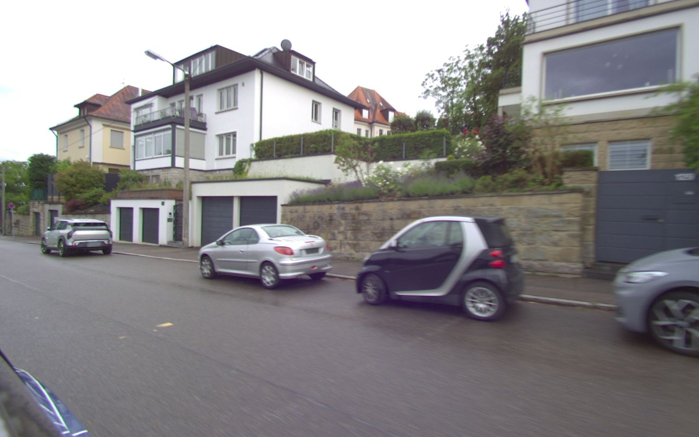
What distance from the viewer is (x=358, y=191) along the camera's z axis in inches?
474

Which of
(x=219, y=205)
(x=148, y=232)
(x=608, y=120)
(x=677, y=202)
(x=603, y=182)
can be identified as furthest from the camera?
(x=148, y=232)

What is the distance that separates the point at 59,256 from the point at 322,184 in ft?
37.6

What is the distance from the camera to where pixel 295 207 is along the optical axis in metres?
13.6

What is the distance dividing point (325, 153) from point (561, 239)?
11.4 m

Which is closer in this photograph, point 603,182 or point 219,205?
point 603,182

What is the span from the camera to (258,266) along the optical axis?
8.10 m

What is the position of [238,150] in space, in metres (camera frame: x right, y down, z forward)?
(-7.48, -4.43, 24.93)

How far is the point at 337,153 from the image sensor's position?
14.6m

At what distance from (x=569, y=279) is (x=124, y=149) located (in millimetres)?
44983

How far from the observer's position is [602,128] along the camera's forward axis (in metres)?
12.1

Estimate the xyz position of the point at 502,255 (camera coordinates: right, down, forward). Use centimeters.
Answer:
(217, 52, 532)

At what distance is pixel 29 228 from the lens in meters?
34.5

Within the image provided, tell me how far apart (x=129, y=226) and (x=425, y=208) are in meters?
19.6

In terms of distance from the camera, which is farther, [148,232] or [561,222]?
[148,232]

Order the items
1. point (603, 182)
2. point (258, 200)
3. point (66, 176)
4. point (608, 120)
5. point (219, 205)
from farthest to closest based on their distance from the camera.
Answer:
point (66, 176) → point (219, 205) → point (258, 200) → point (608, 120) → point (603, 182)

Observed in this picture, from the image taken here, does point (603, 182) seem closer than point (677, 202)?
No

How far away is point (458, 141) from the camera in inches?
736

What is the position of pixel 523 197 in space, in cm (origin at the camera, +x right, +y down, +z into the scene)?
(417, -49, 899)

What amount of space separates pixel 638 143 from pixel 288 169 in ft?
44.4

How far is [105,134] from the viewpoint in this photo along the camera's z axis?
39298 millimetres

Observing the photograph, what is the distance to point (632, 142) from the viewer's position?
38.6 feet

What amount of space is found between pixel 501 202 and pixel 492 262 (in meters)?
4.50
